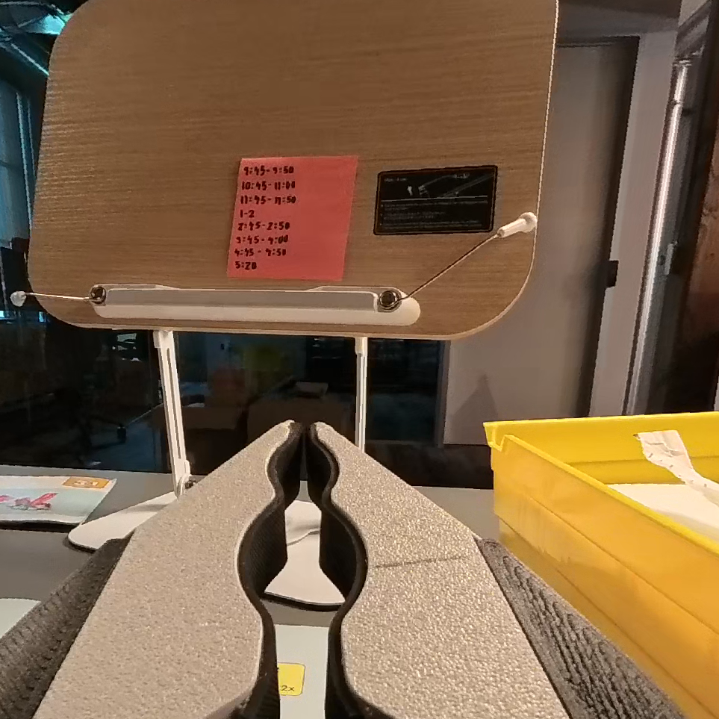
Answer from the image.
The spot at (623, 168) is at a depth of 3.968 metres.
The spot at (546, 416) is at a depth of 4.174 metres.
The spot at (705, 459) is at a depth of 0.355 metres.
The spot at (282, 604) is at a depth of 0.313 metres.
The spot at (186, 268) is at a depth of 0.406 metres.
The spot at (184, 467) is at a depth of 0.460 metres.
